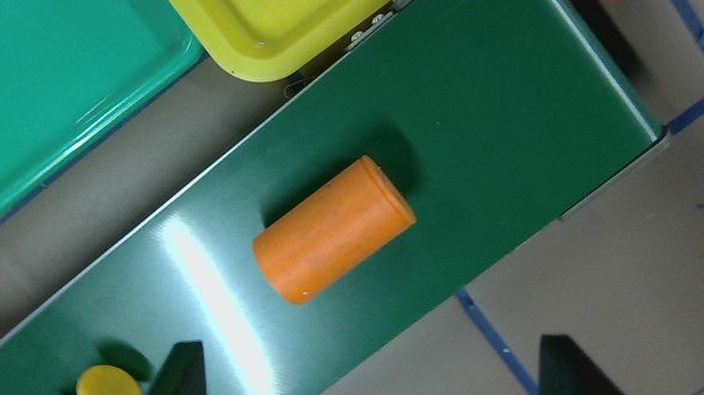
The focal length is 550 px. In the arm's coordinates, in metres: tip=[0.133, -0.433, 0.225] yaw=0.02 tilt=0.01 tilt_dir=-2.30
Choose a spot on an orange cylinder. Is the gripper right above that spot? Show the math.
Orange cylinder: pixel (357, 212)
Spot straight below the gripper: (352, 231)
Offset right in the picture: about 0.003 m
Offset up in the picture: about 0.010 m
Picture right, in the arm's axes = (cos(yaw), sin(yaw)) = (cos(0.02), sin(0.02)) = (1.000, 0.020)
Picture up, in the arm's axes = (-sin(yaw), cos(yaw)) = (-0.020, 1.000)
Move = offset right * picture right + offset up * picture up = 0.003 * (1.000, 0.020) + 0.010 * (-0.020, 1.000) = (0.003, 0.010) m
Target = tip + move = (0.133, -0.433) + (0.003, 0.010) = (0.136, -0.423) m
Distance to move = sqrt(0.003^2 + 0.010^2) = 0.010 m
Lined up (within 0.02 m)? 0.010 < 0.02, so yes
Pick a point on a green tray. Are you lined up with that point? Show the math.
Green tray: pixel (63, 37)
Spot straight below the gripper: (352, 231)
Offset right in the picture: about -0.188 m
Offset up in the picture: about 0.114 m
Picture right, in the arm's axes = (cos(yaw), sin(yaw)) = (cos(0.02), sin(0.02)) = (1.000, 0.020)
Picture up, in the arm's axes = (-sin(yaw), cos(yaw)) = (-0.020, 1.000)
Move = offset right * picture right + offset up * picture up = -0.188 * (1.000, 0.020) + 0.114 * (-0.020, 1.000) = (-0.190, 0.110) m
Target = tip + move = (0.133, -0.433) + (-0.190, 0.110) = (-0.057, -0.323) m
Distance to move = sqrt((-0.190)^2 + 0.110^2) = 0.220 m
Lined up (within 0.02 m)? 0.220 >= 0.02, so no
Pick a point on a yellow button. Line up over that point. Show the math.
Yellow button: pixel (105, 389)
Spot straight below the gripper: (352, 231)
Offset right in the picture: about -0.148 m
Offset up in the picture: about -0.100 m
Picture right, in the arm's axes = (cos(yaw), sin(yaw)) = (cos(0.02), sin(0.02)) = (1.000, 0.020)
Picture up, in the arm's axes = (-sin(yaw), cos(yaw)) = (-0.020, 1.000)
Move = offset right * picture right + offset up * picture up = -0.148 * (1.000, 0.020) + (-0.100) * (-0.020, 1.000) = (-0.146, -0.103) m
Target = tip + move = (0.133, -0.433) + (-0.146, -0.103) = (-0.013, -0.536) m
Distance to move = sqrt((-0.146)^2 + (-0.103)^2) = 0.179 m
Lined up before moving (within 0.02 m)? 0.179 >= 0.02, so no
